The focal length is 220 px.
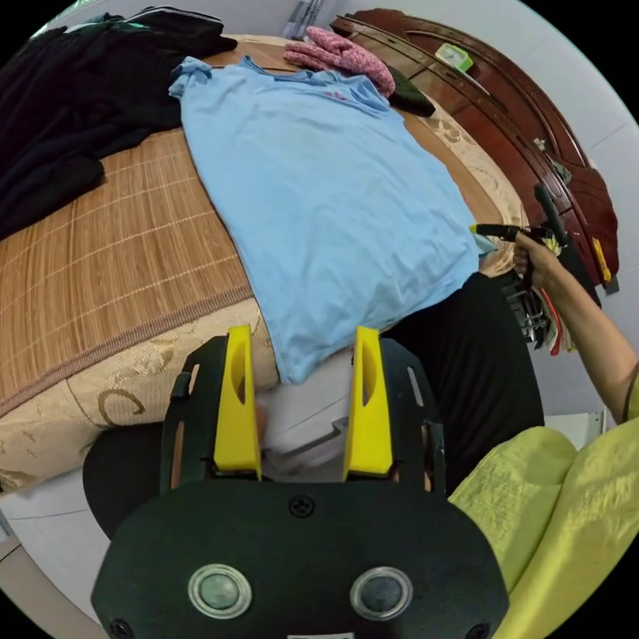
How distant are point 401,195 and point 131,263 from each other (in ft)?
1.314

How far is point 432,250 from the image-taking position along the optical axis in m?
0.329

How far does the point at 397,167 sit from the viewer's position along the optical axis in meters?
0.378

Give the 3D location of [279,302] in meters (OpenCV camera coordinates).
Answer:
(-0.037, -0.017, 0.208)

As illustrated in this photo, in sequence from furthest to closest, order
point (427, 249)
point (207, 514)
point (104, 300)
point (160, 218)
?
point (427, 249)
point (160, 218)
point (104, 300)
point (207, 514)

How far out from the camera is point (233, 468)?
0.056m

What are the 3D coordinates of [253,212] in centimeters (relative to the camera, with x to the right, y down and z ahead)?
(-6.9, -11.7, 22.1)

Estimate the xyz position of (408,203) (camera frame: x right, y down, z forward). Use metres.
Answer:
(0.154, -0.200, 0.342)

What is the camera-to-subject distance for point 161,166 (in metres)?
0.201

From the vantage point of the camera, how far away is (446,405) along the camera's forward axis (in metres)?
0.300

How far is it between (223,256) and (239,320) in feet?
0.218

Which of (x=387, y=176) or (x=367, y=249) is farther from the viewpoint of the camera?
(x=387, y=176)

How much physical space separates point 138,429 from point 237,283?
17.4 cm

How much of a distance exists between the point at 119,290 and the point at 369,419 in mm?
221

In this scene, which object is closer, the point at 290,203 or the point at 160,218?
the point at 160,218

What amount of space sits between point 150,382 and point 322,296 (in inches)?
7.18

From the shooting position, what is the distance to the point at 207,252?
194 millimetres

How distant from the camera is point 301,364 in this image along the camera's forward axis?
0.759 feet

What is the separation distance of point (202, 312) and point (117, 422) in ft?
0.450

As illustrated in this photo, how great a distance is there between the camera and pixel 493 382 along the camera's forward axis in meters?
0.259

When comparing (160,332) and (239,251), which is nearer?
(160,332)

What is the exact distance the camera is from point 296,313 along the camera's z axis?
8.44 inches

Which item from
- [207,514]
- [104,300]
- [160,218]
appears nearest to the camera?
[207,514]
